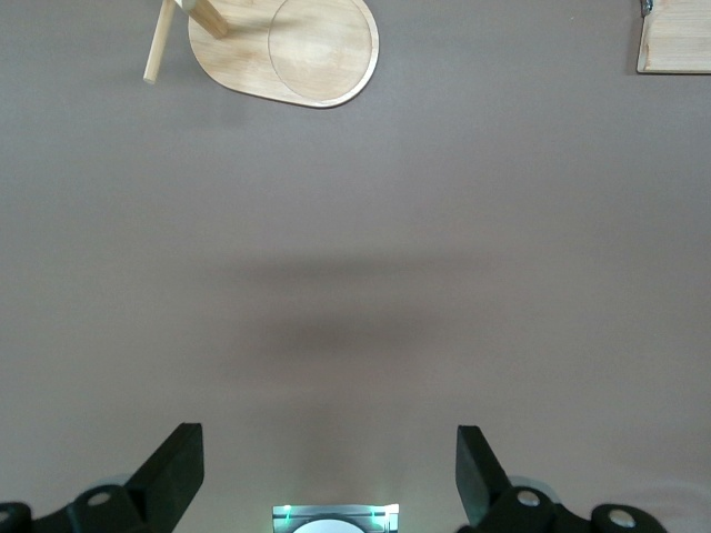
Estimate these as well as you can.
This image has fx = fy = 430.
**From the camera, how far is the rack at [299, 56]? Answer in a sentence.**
From where the picture was taken, the rack at [299, 56] is about 50.2 centimetres away.

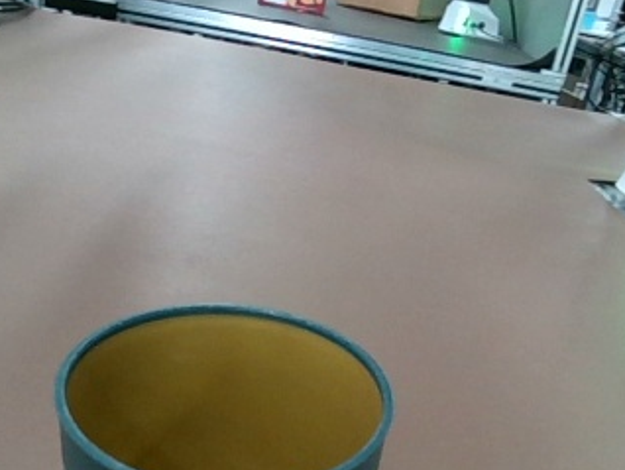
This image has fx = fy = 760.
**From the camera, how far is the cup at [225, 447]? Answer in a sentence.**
From where the picture was taken, the cup at [225, 447] is about 20.3 centimetres away.

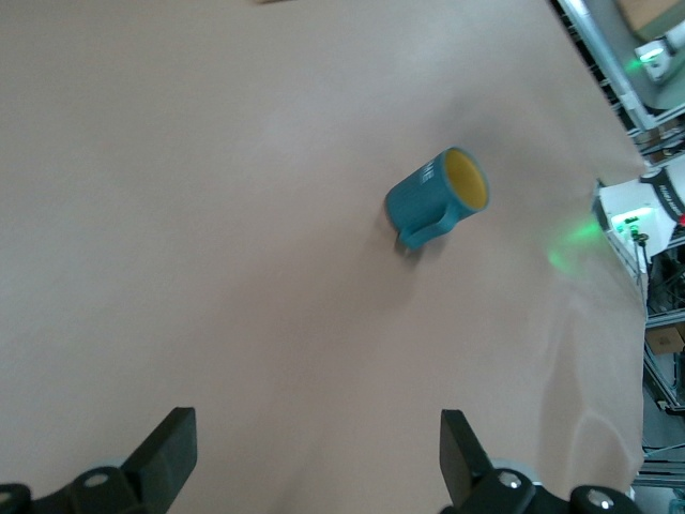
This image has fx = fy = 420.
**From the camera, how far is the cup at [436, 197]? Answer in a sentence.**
From where the picture was taken, the cup at [436, 197] is about 45.1 centimetres away.

